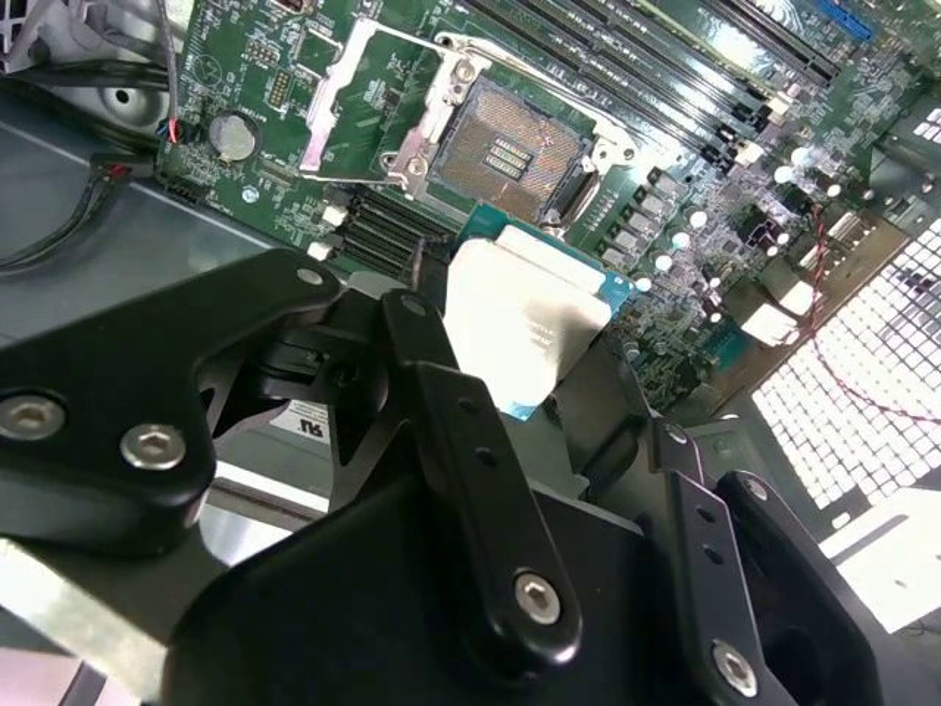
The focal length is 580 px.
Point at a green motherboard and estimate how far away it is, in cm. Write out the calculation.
Location: (668, 136)
Endpoints: (205, 203), (863, 203)
Span in the image = 863 − 205 = 658 px
Physical span ≈ 31.3 cm
Distance = focal length × physical span ÷ span in the image = 580 × 31.3 ÷ 658 = 27.6 cm
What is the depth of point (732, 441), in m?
0.28
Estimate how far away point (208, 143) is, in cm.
26.3
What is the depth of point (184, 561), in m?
0.06
